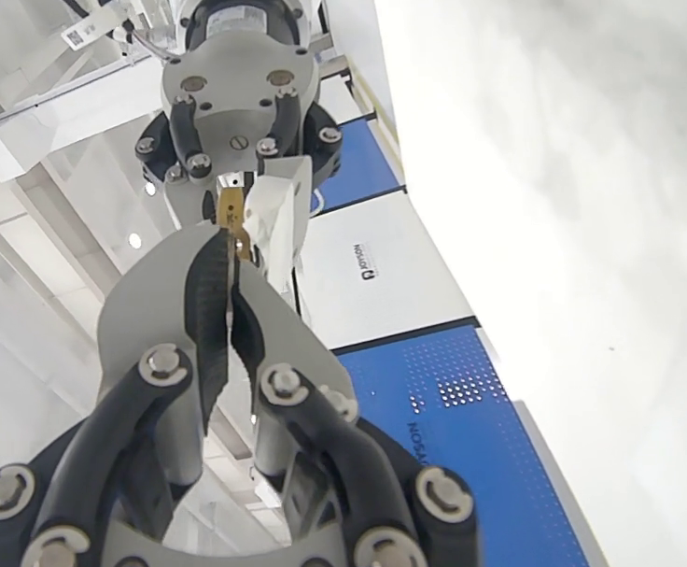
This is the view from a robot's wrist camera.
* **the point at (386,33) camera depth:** 0.602 metres
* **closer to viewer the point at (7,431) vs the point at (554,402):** the point at (554,402)
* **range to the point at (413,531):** 0.071 metres
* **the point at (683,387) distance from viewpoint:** 0.245 metres
